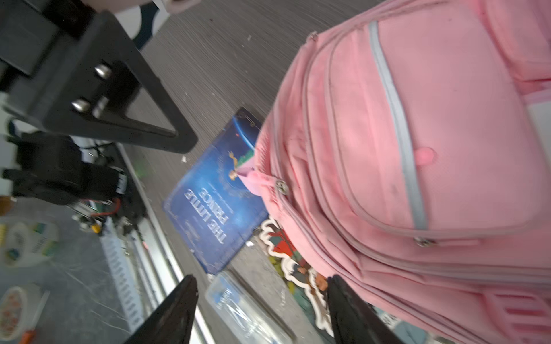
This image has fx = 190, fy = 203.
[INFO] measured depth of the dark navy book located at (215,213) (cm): 30
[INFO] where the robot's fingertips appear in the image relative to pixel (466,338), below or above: above
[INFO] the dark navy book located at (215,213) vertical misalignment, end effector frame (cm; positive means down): 10
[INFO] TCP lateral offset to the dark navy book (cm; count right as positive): -9
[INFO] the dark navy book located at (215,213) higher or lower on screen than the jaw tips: higher
